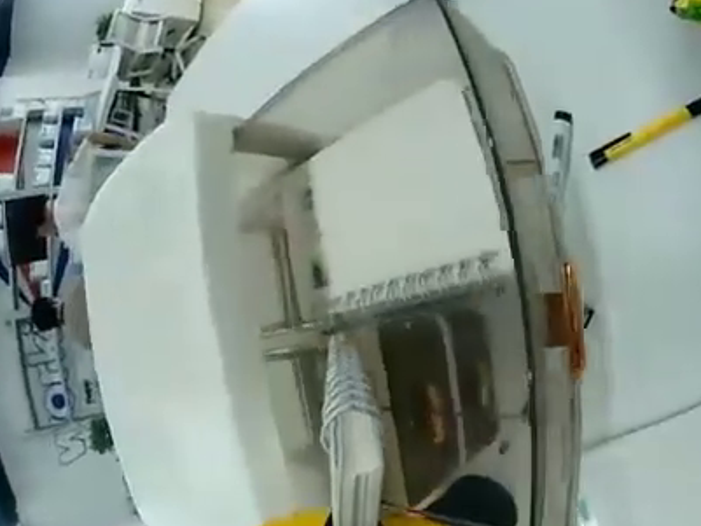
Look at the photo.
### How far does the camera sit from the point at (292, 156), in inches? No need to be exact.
I'd estimate 8 in.

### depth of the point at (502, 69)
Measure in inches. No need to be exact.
Roughly 5 in.

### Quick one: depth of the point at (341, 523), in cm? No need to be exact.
8 cm, roughly.

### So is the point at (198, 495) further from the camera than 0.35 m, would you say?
nope

